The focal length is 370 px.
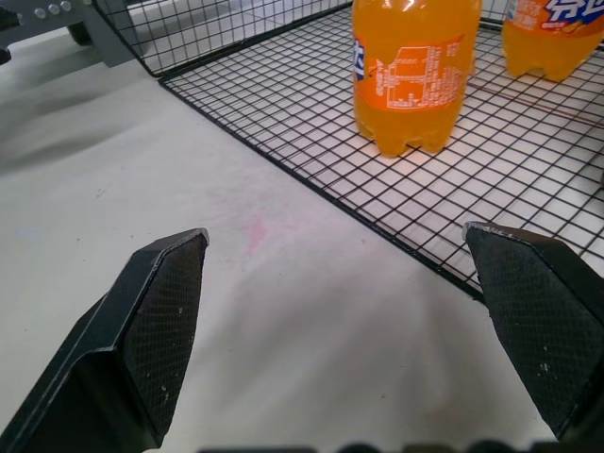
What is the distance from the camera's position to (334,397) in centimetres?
12.6

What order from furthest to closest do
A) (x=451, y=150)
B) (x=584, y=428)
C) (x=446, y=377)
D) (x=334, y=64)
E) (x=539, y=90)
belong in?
(x=334, y=64), (x=539, y=90), (x=451, y=150), (x=446, y=377), (x=584, y=428)

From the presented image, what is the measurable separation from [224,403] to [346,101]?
214 mm

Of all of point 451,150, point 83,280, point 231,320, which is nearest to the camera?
point 231,320

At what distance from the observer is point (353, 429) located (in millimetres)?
119

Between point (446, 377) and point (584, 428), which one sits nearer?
point (584, 428)

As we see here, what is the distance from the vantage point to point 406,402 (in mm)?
122

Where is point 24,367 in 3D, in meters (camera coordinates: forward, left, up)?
(0.146, 0.109, -0.056)

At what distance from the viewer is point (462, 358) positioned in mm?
130

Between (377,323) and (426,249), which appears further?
(426,249)

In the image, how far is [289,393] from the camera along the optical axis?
0.13 meters

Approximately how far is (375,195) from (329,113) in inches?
3.51

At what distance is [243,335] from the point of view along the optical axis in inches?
5.73

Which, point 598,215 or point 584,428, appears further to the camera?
point 598,215

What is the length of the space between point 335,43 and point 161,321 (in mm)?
332

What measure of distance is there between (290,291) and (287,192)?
66mm

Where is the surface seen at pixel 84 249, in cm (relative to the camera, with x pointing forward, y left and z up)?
(18.9, 10.9, -1.2)

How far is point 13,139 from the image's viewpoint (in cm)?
27.9

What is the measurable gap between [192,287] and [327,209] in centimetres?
11.2

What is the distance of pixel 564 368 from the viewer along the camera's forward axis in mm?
66

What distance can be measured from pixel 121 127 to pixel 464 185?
238 mm

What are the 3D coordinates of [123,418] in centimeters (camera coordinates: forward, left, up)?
(6.3, 3.0, -3.3)

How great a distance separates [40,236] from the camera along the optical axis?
0.20m
